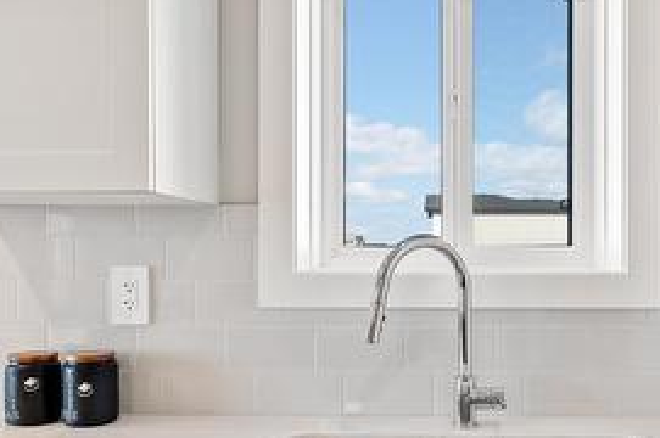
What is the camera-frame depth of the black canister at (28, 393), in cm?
154.9
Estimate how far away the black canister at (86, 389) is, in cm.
154.0
